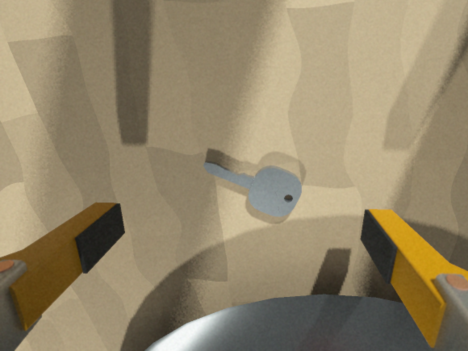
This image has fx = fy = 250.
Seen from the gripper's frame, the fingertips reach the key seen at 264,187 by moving 1.0 cm right, 0.9 cm up and 1.4 cm forward.
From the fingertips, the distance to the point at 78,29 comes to 10.1 cm.
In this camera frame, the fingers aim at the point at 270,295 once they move down.
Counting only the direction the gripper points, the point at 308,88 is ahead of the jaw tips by 1.6 cm.
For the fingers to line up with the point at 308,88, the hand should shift 2.8 cm right.
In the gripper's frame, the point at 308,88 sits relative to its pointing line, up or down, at 5.3 cm up.
